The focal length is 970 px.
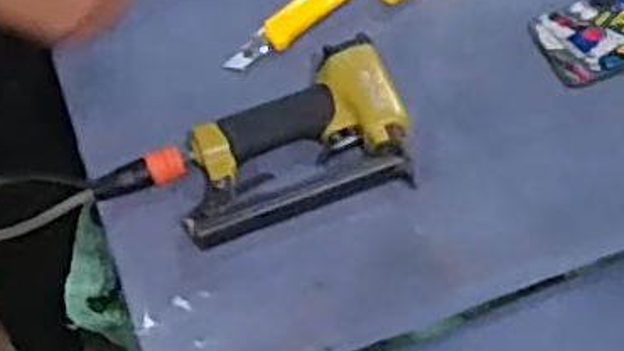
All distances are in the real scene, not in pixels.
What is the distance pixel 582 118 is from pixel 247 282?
316mm

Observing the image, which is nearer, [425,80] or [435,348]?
[435,348]

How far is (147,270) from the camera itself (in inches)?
30.46

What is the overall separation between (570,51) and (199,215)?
1.161 feet

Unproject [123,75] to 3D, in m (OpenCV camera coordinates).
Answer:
(-0.170, -0.091, 0.886)

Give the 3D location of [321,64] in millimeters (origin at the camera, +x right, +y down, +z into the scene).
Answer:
(8, -94, 829)

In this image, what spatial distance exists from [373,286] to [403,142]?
0.119 metres

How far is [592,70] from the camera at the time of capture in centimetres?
84.2

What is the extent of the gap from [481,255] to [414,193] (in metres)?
0.074

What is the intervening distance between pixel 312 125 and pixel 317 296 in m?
0.146

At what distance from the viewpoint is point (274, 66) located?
875 mm

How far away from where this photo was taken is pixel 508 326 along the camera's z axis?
757 millimetres

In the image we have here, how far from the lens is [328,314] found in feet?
2.494

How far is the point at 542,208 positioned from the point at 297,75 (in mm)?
246

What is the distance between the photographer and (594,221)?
792 millimetres

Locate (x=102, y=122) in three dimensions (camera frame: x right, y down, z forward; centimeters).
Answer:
(-18.7, -4.7, 87.1)

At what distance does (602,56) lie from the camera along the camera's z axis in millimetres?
845

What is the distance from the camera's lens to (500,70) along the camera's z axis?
85.1 centimetres

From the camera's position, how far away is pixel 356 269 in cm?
77.2
